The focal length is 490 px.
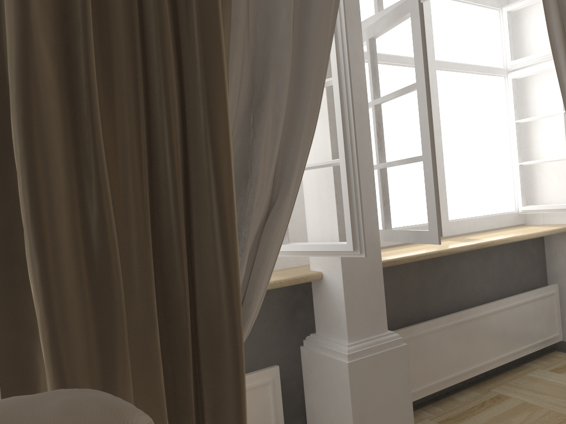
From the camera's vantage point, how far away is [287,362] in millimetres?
2085

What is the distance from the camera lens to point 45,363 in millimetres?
809

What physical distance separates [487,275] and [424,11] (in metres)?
1.55

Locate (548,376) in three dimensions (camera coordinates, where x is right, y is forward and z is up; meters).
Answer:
(1.46, 2.71, -0.91)

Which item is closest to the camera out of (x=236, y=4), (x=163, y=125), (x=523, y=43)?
(x=163, y=125)

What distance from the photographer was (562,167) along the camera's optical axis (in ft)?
9.85

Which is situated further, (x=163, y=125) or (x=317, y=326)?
(x=317, y=326)

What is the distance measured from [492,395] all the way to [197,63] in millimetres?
2313

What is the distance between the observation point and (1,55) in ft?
2.86

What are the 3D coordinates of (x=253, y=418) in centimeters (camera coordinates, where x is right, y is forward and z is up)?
(-11, 187, -79)

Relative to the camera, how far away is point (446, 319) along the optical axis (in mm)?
2462

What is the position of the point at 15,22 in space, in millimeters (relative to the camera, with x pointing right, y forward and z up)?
(-448, 821, 318)

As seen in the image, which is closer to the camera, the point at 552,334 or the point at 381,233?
the point at 381,233

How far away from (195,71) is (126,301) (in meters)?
0.50

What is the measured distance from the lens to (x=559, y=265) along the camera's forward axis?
3070mm

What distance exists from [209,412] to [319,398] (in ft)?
3.12

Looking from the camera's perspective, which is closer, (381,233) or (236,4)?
(236,4)

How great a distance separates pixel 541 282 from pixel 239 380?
2705 mm

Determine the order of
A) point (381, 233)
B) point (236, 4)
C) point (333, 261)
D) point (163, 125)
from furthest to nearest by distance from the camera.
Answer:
point (381, 233) > point (333, 261) > point (236, 4) > point (163, 125)

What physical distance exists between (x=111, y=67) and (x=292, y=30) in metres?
0.49

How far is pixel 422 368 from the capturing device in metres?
2.36

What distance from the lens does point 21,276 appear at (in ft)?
2.87

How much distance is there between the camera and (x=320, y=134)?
6.03ft
